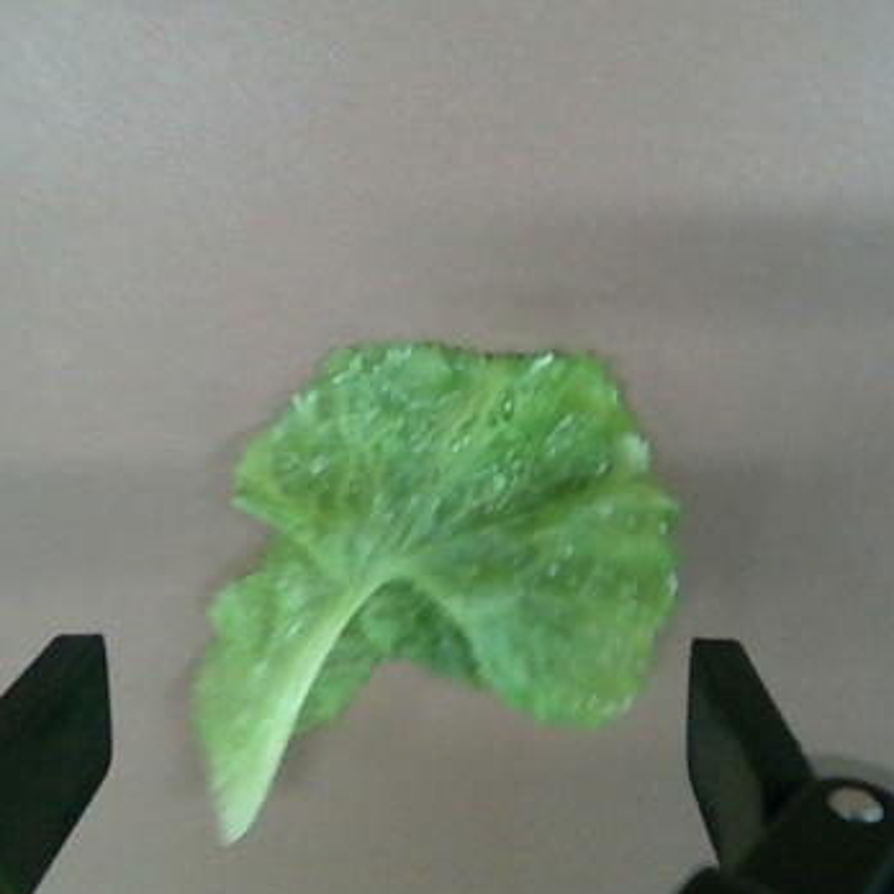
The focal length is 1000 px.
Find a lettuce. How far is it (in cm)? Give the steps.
Location: (471, 520)
Opposite edges: (212, 619), (650, 479)
Span in the image = sqrt((650 - 212)**2 + (619 - 479)**2) = 460 px
Actual span ~ 14.0 cm
Distance from the camera = focal length * actual span / span in the image = 1000 * 14.0 / 460 = 30.4 cm
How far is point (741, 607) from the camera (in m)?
0.315
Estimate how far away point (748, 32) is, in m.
0.288
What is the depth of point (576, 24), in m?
0.286
